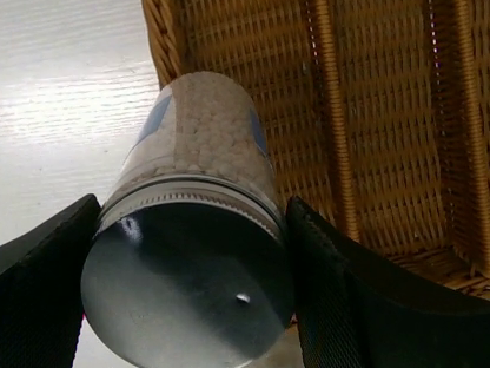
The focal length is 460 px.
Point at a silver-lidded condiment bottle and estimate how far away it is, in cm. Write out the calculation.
Position in the image: (187, 286)
Edge pixels: (93, 239), (281, 213)
Size in pixels = √((281 - 93)² + (239 - 213)²) = 190 px
Real size ≈ 4.6 cm
Distance = focal length × real size / size in pixels = 460 × 4.6 / 190 = 11.1 cm
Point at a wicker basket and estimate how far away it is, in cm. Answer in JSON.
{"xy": [394, 6], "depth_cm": 32.8}
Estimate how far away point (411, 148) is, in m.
0.345
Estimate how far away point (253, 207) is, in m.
0.108
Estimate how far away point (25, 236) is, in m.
0.107
